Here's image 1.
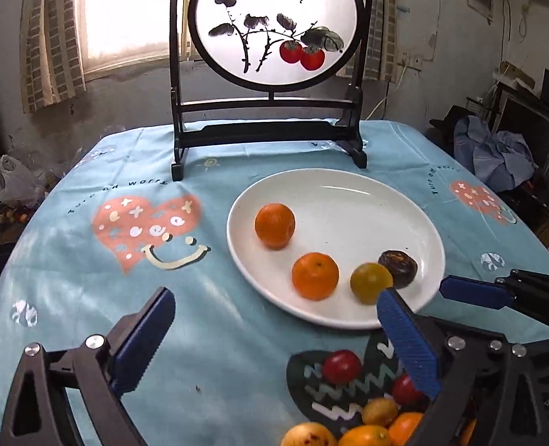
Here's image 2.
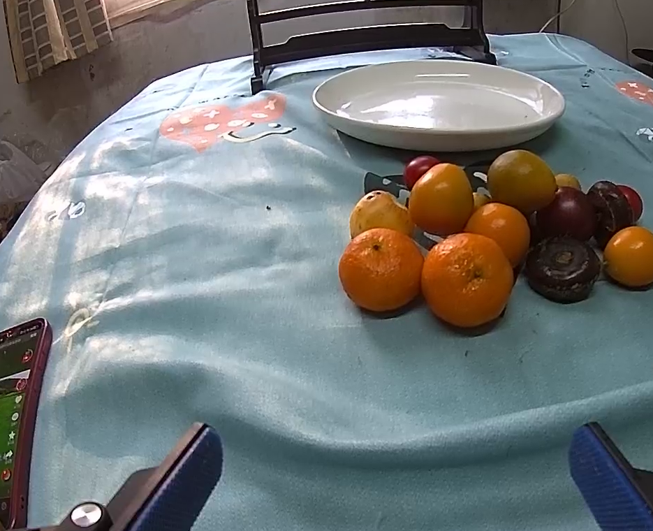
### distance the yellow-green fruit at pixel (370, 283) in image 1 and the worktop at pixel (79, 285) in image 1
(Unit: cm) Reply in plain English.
Going straight from the yellow-green fruit at pixel (370, 283) in image 1 to the worktop at pixel (79, 285) in image 1 covers 31 centimeters.

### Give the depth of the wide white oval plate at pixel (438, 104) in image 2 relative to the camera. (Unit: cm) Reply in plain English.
The camera sees the wide white oval plate at pixel (438, 104) in image 2 at a depth of 44 centimeters.

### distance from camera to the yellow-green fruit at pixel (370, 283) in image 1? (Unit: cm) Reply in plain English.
The camera is separated from the yellow-green fruit at pixel (370, 283) in image 1 by 22 centimeters.

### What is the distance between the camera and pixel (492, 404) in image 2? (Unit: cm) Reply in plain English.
The range from the camera to pixel (492, 404) in image 2 is 17 centimeters.

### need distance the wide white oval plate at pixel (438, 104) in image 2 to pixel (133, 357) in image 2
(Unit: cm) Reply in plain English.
The distance of the wide white oval plate at pixel (438, 104) in image 2 from pixel (133, 357) in image 2 is about 39 centimeters.

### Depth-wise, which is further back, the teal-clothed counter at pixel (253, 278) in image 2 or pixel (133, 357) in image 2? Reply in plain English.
Ranking the teal-clothed counter at pixel (253, 278) in image 2 and pixel (133, 357) in image 2 by depth, the farther comes out as the teal-clothed counter at pixel (253, 278) in image 2.

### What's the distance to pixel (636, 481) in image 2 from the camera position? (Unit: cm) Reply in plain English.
As far as I can tell, pixel (636, 481) in image 2 is 6 centimeters from the camera.

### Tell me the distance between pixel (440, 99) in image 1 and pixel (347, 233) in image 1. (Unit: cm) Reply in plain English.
The real-world distance between pixel (440, 99) in image 1 and pixel (347, 233) in image 1 is approximately 133 centimeters.

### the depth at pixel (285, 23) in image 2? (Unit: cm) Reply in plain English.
Pixel (285, 23) in image 2 sits 111 centimeters from the camera.

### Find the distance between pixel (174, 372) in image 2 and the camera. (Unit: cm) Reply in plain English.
Pixel (174, 372) in image 2 appears at a camera distance of 20 centimeters.

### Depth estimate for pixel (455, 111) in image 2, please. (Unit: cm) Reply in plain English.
From where the picture was taken, pixel (455, 111) in image 2 is about 42 centimeters away.

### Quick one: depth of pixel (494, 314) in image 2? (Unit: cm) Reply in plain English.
Measured from the camera, pixel (494, 314) in image 2 is 19 centimeters away.

